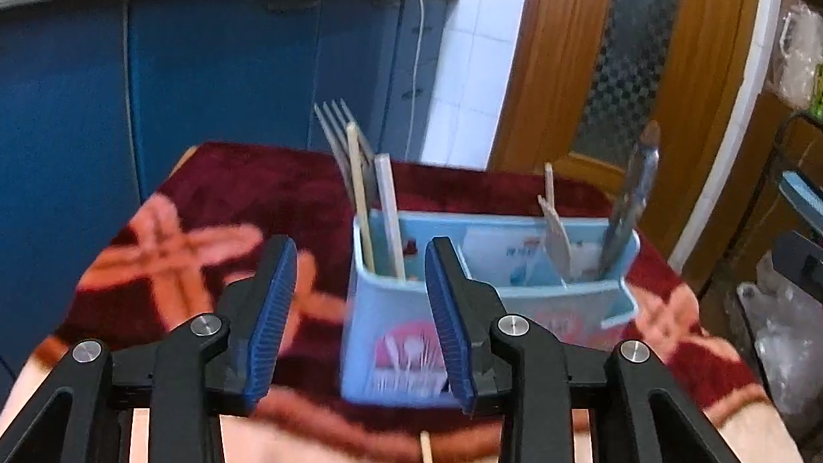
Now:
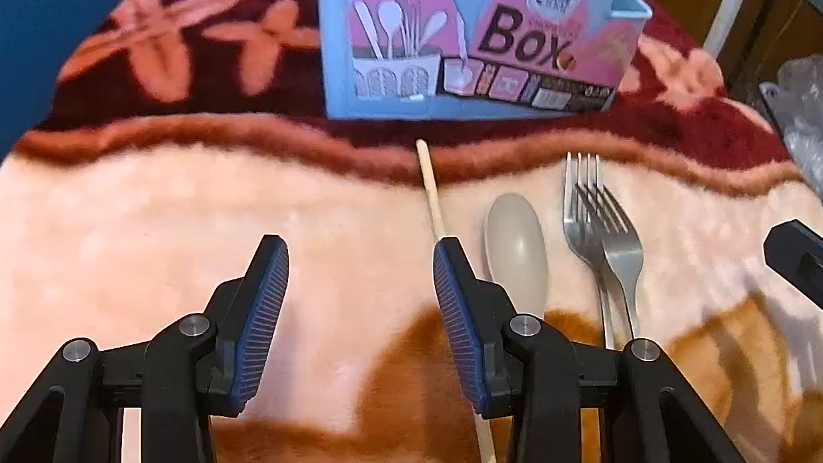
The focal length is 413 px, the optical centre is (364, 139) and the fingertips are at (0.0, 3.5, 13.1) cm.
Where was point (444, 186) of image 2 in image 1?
out of view
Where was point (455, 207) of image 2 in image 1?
out of view
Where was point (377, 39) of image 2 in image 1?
[398, 360]
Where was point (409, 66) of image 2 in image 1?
[421, 374]
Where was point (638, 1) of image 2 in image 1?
[628, 296]
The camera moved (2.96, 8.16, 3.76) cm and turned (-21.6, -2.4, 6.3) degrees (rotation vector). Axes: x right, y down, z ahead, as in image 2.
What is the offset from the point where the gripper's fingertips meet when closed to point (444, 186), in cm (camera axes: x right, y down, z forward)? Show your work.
In image 1: out of view, so can't triangulate
Depth: about 18.8 cm
Right of the camera = (x - centre x) * depth / focal length = (444 - 364) * 18.8 / 413 = 3.6 cm
Down from the camera = (y - centre y) * depth / focal length = (186 - 139) * 18.8 / 413 = 2.1 cm
From the fingertips = (right, down, depth) - fingertips = (3.6, 2.1, 18.8) - (0.0, 3.5, 13.1) = (3.6, -1.4, 5.7) cm
Would closing now pinch that exact spot? no
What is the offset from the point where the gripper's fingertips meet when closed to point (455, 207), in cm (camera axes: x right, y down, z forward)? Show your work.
In image 1: out of view, so can't triangulate
Depth: about 17.9 cm
Right of the camera = (x - centre x) * depth / focal length = (455 - 364) * 17.9 / 413 = 3.9 cm
Down from the camera = (y - centre y) * depth / focal length = (207 - 139) * 17.9 / 413 = 2.9 cm
From the fingertips = (right, down, depth) - fingertips = (3.9, 2.9, 17.9) - (0.0, 3.5, 13.1) = (3.9, -0.6, 4.8) cm
Would closing now pinch that exact spot? no
